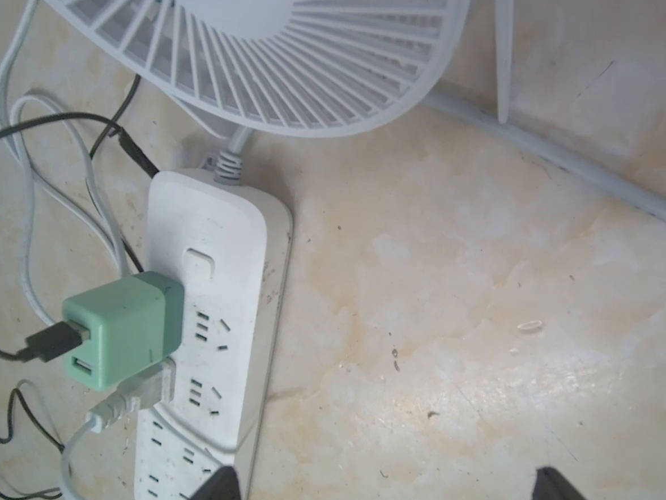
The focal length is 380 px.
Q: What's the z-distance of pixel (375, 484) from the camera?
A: 22.4 centimetres.
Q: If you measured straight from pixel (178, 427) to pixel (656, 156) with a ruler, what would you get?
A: 27.4 centimetres.
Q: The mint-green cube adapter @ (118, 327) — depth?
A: 18.6 centimetres.
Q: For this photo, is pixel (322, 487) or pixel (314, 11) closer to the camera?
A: Pixel (314, 11).
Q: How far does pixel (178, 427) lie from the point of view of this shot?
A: 24.2 centimetres.
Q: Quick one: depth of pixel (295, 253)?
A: 21.5 centimetres.
